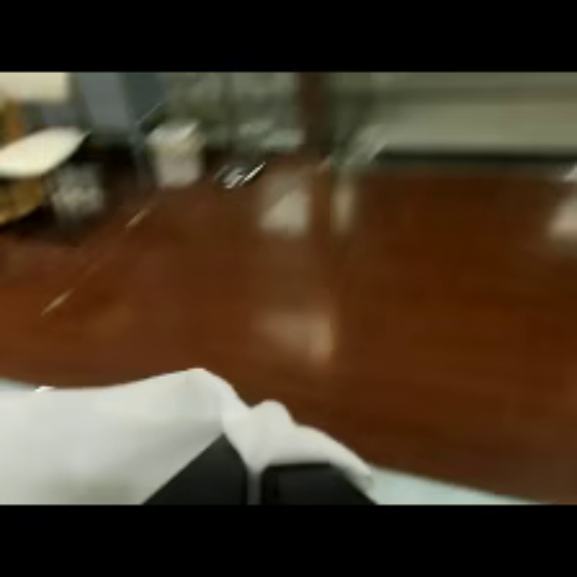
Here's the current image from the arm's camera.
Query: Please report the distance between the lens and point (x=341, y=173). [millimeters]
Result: The depth is 2675 mm.
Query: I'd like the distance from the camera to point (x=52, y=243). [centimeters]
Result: It's about 254.6 cm away.
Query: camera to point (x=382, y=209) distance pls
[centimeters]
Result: Depth: 240.0 cm.
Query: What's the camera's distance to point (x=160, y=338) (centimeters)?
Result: 194.1 cm, roughly.
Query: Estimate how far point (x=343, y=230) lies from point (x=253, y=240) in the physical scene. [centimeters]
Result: Around 35.7 cm, point to point.
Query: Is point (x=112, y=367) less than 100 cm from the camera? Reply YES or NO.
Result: NO
